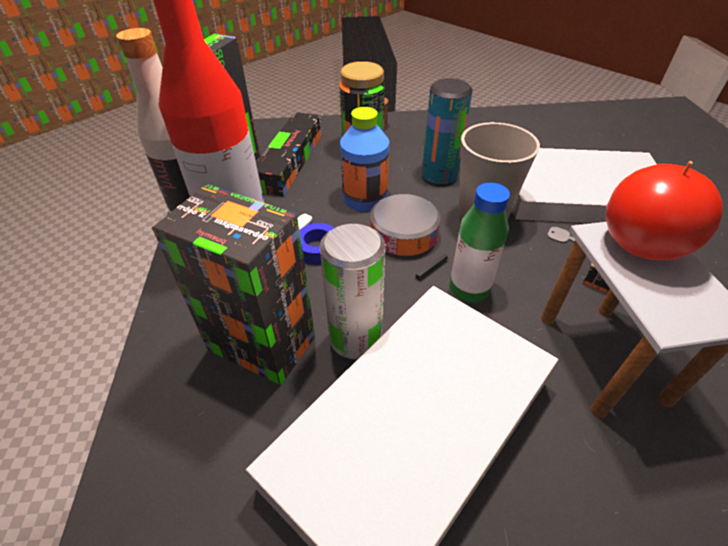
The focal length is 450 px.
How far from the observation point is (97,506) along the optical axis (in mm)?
348

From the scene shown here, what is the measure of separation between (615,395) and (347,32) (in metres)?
2.174

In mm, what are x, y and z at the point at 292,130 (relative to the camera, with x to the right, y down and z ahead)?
(-109, -216, 679)

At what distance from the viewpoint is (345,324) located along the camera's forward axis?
1.300 feet

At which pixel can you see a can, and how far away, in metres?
(445, 130), 0.574 metres

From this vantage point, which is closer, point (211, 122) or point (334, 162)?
point (211, 122)

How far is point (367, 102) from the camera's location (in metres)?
0.610

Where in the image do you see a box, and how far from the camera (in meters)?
(241,278), 0.321 meters

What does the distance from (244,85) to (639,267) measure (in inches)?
20.67

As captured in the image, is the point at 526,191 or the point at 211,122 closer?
the point at 211,122

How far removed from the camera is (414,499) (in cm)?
31.1

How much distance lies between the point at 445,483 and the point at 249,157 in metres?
0.350

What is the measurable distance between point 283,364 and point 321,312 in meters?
0.087

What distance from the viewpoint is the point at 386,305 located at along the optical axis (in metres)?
0.487

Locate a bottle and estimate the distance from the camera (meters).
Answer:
(364,161), 0.545 meters

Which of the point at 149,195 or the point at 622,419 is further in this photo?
the point at 149,195

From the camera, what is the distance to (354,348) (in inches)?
16.57

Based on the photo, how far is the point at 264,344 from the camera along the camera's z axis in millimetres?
377

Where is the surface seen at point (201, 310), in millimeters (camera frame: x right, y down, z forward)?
(-142, 33, 391)

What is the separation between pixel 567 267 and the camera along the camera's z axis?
16.21 inches
